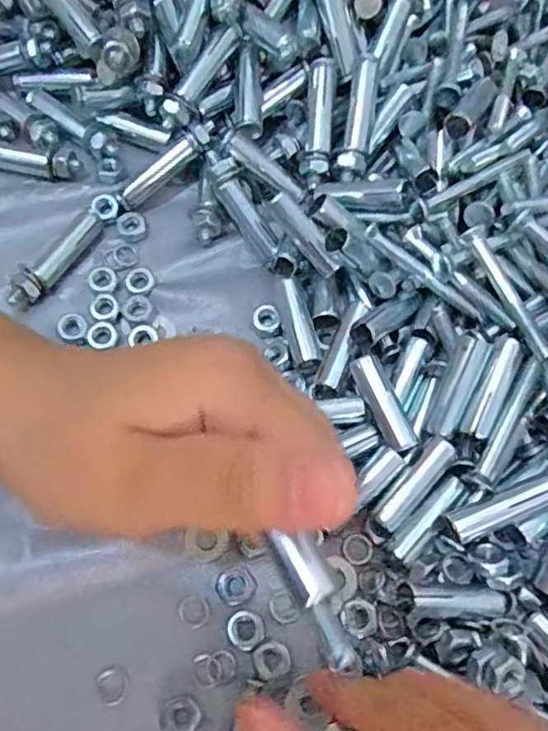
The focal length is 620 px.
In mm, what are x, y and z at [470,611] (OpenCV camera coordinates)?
(68, 86, 221)

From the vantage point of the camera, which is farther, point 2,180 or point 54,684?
point 2,180

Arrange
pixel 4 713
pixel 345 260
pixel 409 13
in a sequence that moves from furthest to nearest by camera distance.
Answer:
pixel 409 13
pixel 345 260
pixel 4 713

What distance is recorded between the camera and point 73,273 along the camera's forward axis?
270 mm

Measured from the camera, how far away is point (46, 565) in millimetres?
224

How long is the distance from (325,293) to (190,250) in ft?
0.21

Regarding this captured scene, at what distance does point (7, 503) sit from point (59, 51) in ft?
0.74

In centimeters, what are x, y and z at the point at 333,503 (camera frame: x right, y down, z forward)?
(1.2, 2.9, 13.3)

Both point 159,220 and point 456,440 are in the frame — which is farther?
point 159,220

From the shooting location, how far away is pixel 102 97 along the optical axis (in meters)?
0.29

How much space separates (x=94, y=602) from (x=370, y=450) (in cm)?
11.7

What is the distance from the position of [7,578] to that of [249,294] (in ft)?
0.49

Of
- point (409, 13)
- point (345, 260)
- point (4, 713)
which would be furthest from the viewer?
point (409, 13)

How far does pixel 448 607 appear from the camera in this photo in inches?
8.60

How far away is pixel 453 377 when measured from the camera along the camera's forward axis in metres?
0.24

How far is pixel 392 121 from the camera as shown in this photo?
0.924 feet

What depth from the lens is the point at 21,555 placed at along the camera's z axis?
224mm

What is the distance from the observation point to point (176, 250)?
280 millimetres

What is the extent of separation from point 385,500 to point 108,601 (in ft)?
0.36

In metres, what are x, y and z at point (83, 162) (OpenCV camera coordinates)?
(-0.091, -0.096, 0.289)

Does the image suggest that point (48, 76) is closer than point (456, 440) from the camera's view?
No

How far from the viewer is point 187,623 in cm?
22.4

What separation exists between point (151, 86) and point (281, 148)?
0.07m
